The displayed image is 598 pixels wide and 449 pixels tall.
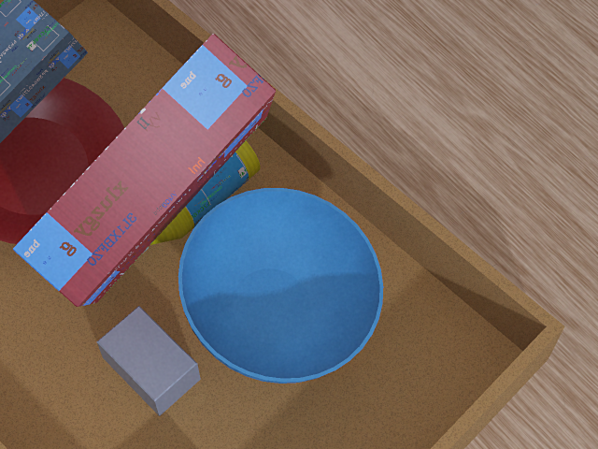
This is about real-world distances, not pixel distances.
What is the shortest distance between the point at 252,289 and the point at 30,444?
9.06 inches

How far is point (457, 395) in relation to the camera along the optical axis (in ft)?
3.454

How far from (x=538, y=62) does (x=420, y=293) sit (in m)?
0.287

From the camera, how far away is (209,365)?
1065 millimetres

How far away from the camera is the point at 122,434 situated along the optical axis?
103.5cm

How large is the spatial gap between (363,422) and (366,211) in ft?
0.649

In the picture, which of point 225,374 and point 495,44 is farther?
point 495,44

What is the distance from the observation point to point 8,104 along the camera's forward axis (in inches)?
41.60

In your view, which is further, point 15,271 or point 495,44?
point 495,44

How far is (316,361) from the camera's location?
1.013 meters

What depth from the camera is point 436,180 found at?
115.5cm

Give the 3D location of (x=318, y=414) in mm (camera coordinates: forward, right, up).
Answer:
(1044, 16, -164)

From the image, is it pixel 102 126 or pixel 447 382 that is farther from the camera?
pixel 102 126

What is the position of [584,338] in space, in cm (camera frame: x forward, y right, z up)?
(108.1, 25.4, -10.1)

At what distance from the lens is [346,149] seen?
1083 millimetres

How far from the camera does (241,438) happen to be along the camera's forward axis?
40.72 inches

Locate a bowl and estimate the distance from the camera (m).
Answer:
[280,285], 1.055 m

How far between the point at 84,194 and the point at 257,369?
0.209 meters
